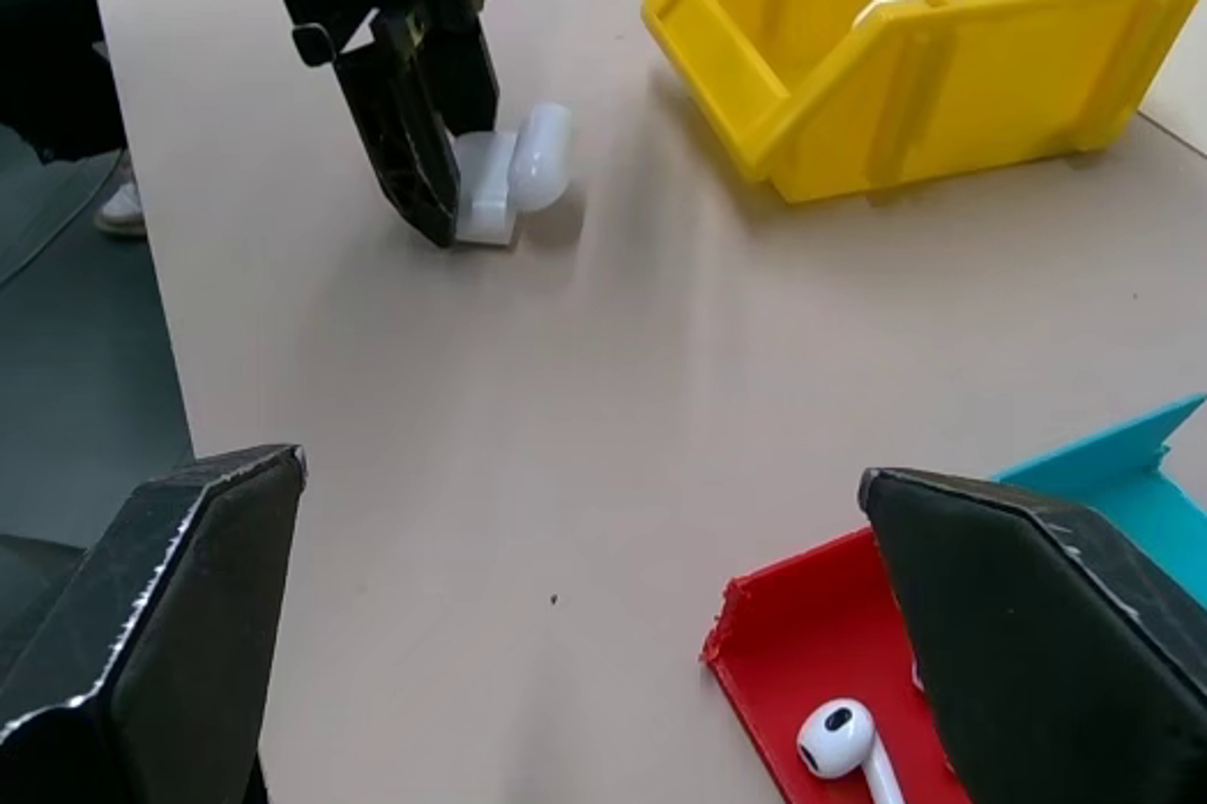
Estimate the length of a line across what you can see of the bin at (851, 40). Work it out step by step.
Real size ≈ 17.7 cm
Edge pixels: (655, 40), (1175, 40)
Size in the image = 1175 - 655 = 520 px
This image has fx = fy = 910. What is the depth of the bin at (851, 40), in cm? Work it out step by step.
Depth = focal length × real size / size in the image = 910 × 17.7 / 520 = 31.0 cm
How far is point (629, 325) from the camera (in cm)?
29.4
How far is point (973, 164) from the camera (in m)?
0.33
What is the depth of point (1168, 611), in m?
0.06
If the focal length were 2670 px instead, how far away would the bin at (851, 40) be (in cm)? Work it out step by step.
Depth = focal length × real size / size in the image = 2670 × 17.7 / 520 = 90.9 cm
